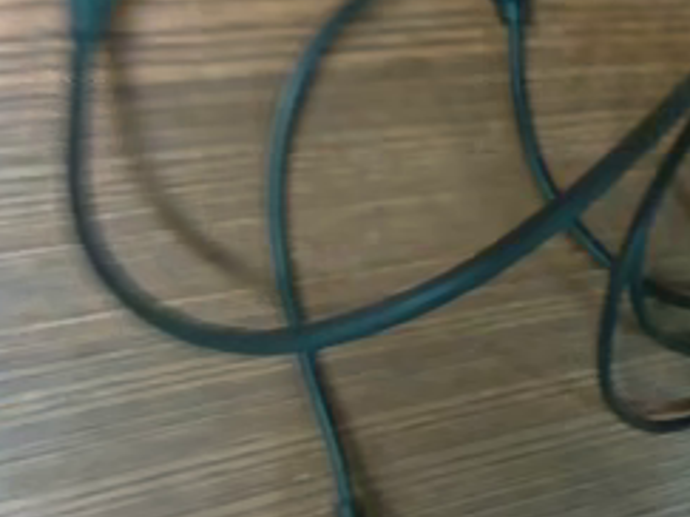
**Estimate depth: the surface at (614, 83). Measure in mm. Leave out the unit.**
225

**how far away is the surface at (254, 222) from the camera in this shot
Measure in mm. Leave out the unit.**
210

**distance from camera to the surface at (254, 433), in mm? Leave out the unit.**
213

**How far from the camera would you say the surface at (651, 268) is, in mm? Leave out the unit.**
230

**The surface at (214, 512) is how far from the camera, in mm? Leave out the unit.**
212

